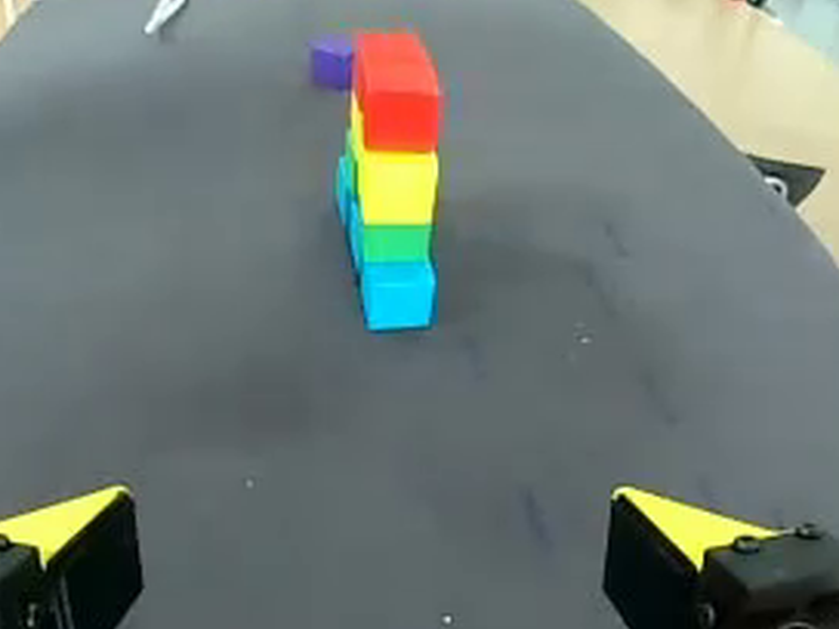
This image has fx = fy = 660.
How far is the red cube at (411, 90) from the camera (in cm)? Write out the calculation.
Actual span ≈ 3.5 cm
Endpoints: (356, 90), (442, 90)
Apparent span = 442 - 356 = 86 px
Depth = focal length * actual span / apparent span = 660 * 3.5 / 86 = 26.9 cm
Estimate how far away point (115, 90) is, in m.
0.490
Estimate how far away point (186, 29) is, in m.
0.589
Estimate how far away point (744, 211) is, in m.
0.421
